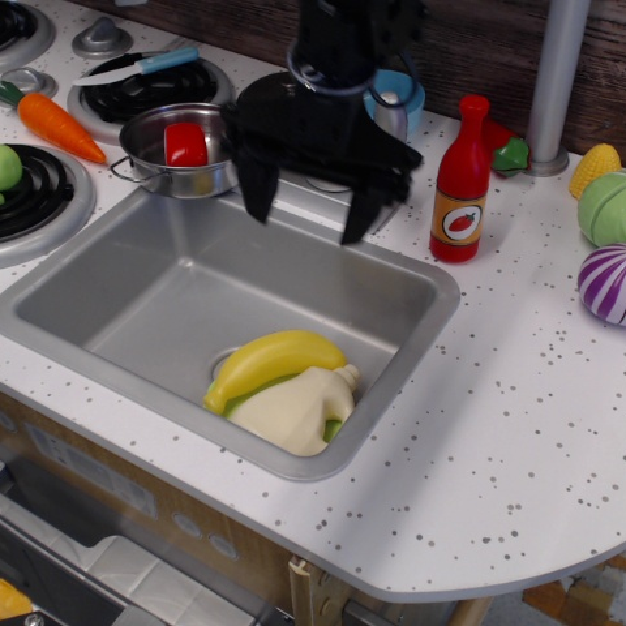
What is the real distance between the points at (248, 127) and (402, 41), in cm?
9.0
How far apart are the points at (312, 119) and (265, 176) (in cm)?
5.9
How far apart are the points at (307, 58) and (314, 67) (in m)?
0.005
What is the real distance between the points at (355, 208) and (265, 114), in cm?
6.5
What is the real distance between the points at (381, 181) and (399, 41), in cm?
7.7
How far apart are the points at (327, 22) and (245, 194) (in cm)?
12.2
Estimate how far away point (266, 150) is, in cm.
40.3
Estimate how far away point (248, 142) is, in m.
0.399
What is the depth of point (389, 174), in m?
0.398
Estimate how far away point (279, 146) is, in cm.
40.6
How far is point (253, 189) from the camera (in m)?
0.417
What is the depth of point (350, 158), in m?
0.387
